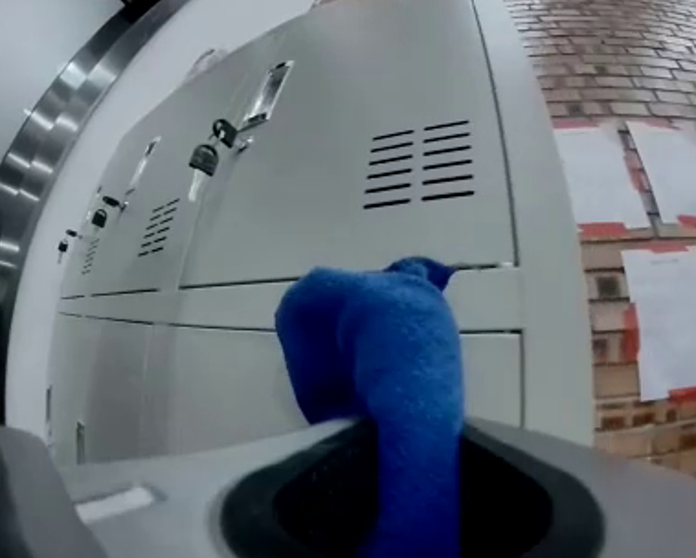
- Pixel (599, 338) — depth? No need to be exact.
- Approximately 36 cm.
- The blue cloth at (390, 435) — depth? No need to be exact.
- Approximately 9 cm.
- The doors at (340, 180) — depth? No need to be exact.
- Approximately 18 cm.
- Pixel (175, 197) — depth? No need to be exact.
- Approximately 30 cm.
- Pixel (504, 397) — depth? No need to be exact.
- Approximately 10 cm.
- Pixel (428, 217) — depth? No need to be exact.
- Approximately 14 cm.
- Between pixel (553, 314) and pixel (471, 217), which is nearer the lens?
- Pixel (553, 314).
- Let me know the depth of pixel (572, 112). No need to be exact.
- Approximately 49 cm.
